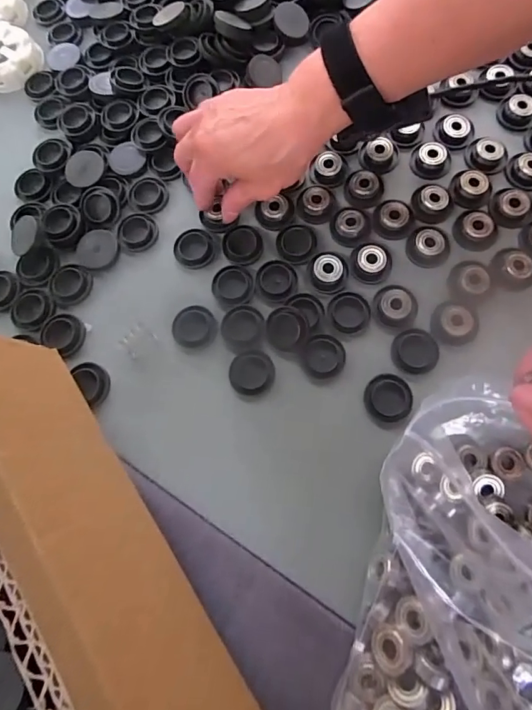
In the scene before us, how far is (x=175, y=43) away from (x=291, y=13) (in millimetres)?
109

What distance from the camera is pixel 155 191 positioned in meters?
0.373

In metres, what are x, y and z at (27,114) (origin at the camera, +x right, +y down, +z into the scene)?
(-0.223, -0.225, 0.403)

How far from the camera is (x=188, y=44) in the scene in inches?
14.50

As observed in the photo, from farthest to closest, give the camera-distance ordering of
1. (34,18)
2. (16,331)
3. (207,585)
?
(34,18) > (16,331) > (207,585)

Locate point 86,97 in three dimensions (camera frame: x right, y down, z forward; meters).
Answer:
(-0.165, -0.237, 0.391)

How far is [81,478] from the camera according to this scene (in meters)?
0.275

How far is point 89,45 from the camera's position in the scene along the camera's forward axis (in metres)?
0.406

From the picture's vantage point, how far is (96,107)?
38.6 centimetres

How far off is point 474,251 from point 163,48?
1.071 ft

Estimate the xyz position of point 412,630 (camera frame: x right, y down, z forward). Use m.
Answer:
(0.079, 0.143, 0.271)

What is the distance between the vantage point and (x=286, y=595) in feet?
1.043

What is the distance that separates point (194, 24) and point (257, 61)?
68 millimetres

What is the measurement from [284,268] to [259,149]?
10.0cm

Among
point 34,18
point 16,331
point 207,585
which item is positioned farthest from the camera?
point 34,18

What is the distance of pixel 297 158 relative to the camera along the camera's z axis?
27.4cm

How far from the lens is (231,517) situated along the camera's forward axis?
33.3cm

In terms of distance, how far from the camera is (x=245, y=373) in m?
0.336

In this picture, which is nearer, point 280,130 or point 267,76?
point 280,130

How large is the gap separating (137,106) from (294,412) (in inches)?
11.57

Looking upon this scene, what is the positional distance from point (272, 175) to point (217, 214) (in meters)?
0.081

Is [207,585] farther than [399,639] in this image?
Yes
